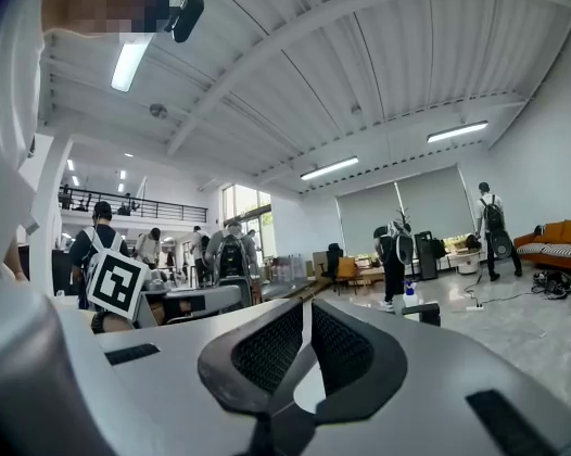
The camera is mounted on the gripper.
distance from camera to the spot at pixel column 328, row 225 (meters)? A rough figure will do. about 4.54 m
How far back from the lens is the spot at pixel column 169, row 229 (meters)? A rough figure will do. about 5.11 m
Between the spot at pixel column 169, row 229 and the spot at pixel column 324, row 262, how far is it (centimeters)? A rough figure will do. about 512 cm
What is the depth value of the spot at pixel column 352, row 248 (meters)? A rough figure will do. about 4.31 m
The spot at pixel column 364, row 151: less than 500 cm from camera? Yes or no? yes
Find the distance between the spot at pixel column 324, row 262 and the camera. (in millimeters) about 4410 mm
